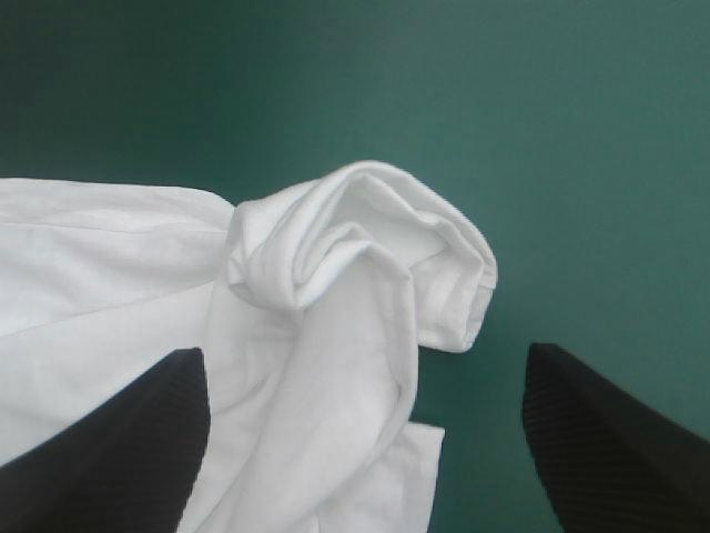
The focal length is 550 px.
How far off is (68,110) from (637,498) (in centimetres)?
26.3

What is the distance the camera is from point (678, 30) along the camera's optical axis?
8.87 inches

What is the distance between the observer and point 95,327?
245 millimetres

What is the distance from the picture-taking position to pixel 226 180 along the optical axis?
0.800 feet

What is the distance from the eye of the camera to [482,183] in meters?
0.232

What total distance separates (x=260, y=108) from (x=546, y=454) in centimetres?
18.6

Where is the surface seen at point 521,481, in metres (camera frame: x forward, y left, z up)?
(0.226, -0.069, -0.098)

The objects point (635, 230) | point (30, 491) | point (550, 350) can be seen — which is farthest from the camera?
point (635, 230)

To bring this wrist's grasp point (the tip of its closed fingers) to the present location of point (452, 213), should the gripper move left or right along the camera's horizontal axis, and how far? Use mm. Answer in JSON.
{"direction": "right", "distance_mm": 39}

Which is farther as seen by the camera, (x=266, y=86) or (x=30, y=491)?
(x=266, y=86)

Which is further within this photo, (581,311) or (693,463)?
(581,311)

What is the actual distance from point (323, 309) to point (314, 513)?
0.085 metres

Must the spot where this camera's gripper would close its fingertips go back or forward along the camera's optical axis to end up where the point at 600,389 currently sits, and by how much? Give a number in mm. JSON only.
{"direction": "back", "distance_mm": 27}

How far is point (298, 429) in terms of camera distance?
0.227 meters

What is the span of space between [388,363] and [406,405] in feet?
0.060

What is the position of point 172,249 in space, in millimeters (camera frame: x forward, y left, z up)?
(243, 80, -4)

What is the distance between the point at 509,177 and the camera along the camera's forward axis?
231mm

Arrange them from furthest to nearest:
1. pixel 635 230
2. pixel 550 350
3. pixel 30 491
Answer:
pixel 635 230
pixel 550 350
pixel 30 491

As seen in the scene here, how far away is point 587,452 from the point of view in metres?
0.093

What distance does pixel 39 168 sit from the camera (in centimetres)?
25.3

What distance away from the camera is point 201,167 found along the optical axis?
9.66 inches

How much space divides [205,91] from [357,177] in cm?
8.6

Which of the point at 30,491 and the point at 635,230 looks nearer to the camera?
the point at 30,491

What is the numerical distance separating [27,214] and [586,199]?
9.68 inches

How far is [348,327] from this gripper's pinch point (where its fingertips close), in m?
0.106

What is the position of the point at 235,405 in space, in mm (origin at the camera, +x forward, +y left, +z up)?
(233, 50, -70)

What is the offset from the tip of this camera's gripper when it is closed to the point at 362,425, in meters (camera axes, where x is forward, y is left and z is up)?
(0.104, -0.002, -0.044)
